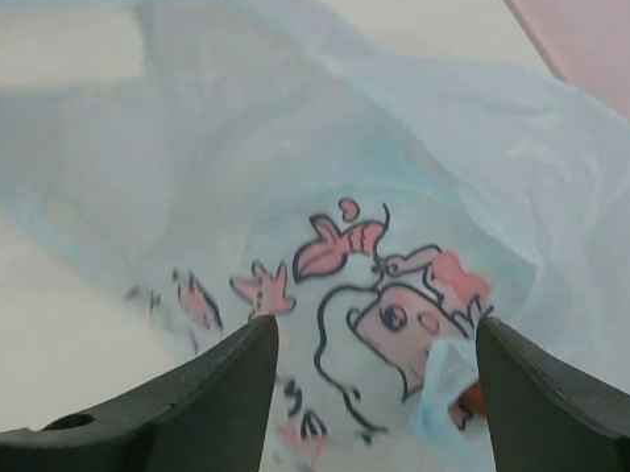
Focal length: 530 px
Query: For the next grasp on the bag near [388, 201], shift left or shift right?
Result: right
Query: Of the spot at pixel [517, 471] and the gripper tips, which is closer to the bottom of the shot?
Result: the spot at pixel [517, 471]
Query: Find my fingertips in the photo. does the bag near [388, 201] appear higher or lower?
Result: higher
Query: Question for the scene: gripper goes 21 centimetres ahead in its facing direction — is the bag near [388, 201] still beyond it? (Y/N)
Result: Y
